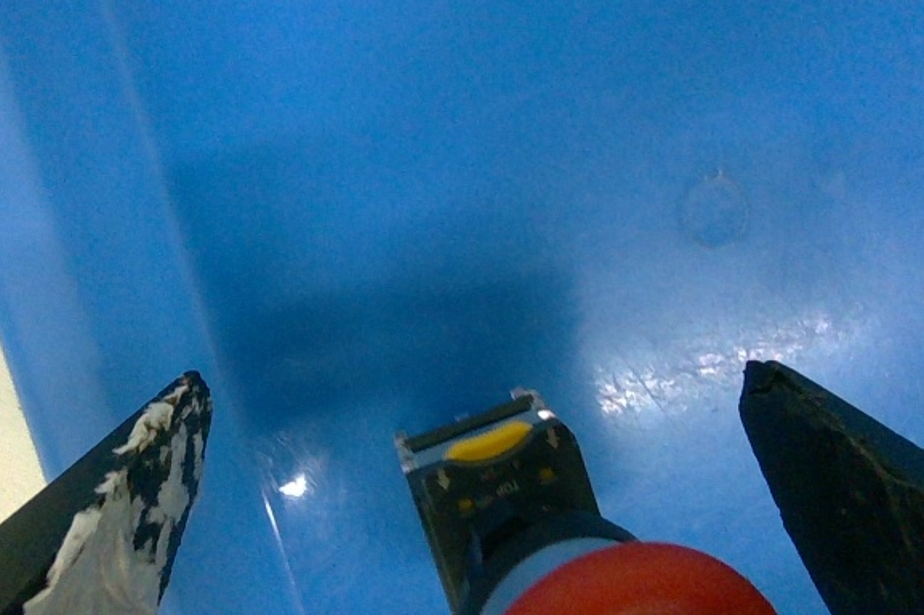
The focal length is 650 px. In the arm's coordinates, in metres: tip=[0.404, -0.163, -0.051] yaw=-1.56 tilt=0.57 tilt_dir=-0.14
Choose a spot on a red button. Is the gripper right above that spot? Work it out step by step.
Red button: at (630, 578)
Going straight down, the gripper lands at: (450, 357)
Offset right in the image ≈ 0.009 m
Offset up in the image ≈ -0.014 m
Image right, in the arm's axes = (cos(yaw), sin(yaw)) = (cos(-1.56), sin(-1.56)) = (0.011, -1.000)
Image up, in the arm's axes = (-sin(yaw), cos(yaw)) = (1.000, 0.011)
Move = offset right × image right + offset up × image up = 0.009 × (0.011, -1.000) + (-0.014) × (1.000, 0.011) = (-0.014, -0.009) m
Target = tip + move = (0.404, -0.163) + (-0.014, -0.009) = (0.390, -0.172) m
Length of the move = √((-0.014)² + (-0.009)²) = 0.017 m
Lined up (within 0.02 m)? 0.017 < 0.02, so yes
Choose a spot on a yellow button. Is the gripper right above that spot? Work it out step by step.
Yellow button: at (495, 442)
Going straight down, the gripper lands at: (450, 357)
Offset right in the image ≈ 0.003 m
Offset up in the image ≈ -0.010 m
Image right, in the arm's axes = (cos(yaw), sin(yaw)) = (cos(-1.56), sin(-1.56)) = (0.011, -1.000)
Image up, in the arm's axes = (-sin(yaw), cos(yaw)) = (1.000, 0.011)
Move = offset right × image right + offset up × image up = 0.003 × (0.011, -1.000) + (-0.010) × (1.000, 0.011) = (-0.010, -0.003) m
Target = tip + move = (0.404, -0.163) + (-0.010, -0.003) = (0.394, -0.166) m
Length of the move = √((-0.010)² + (-0.003)²) = 0.010 m
Lined up (within 0.02 m)? 0.010 < 0.02, so yes
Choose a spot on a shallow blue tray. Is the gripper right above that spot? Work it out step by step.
Shallow blue tray: at (385, 138)
Going straight down, the gripper lands at: (450, 357)
Offset right in the image ≈ -0.013 m
Offset up in the image ≈ 0.047 m
Image right, in the arm's axes = (cos(yaw), sin(yaw)) = (cos(-1.56), sin(-1.56)) = (0.011, -1.000)
Image up, in the arm's axes = (-sin(yaw), cos(yaw)) = (1.000, 0.011)
Move = offset right × image right + offset up × image up = -0.013 × (0.011, -1.000) + 0.047 × (1.000, 0.011) = (0.047, 0.014) m
Target = tip + move = (0.404, -0.163) + (0.047, 0.014) = (0.451, -0.149) m
Length of the move = √(0.047² + 0.014²) = 0.049 m
Lined up (within 0.02 m)? 0.049 ≥ 0.02, so no
